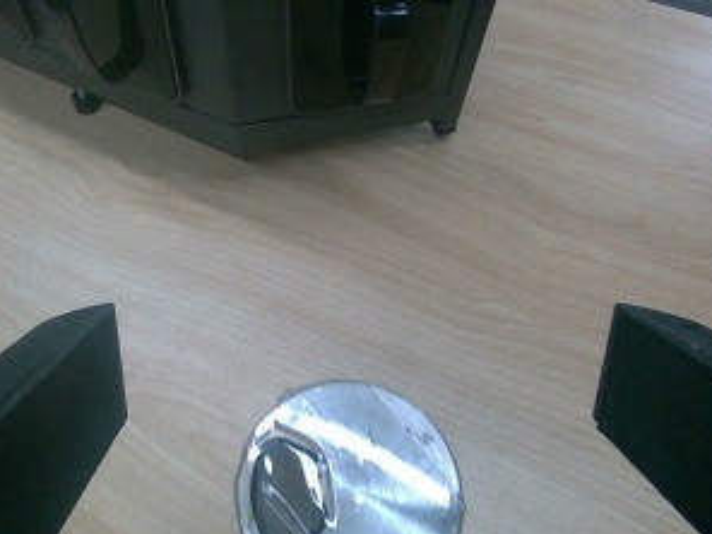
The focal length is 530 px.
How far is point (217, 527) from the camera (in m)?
0.208
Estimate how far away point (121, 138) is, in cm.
32.0
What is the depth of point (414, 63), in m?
0.265
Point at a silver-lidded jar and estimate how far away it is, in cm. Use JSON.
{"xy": [349, 479], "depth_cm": 12.0}
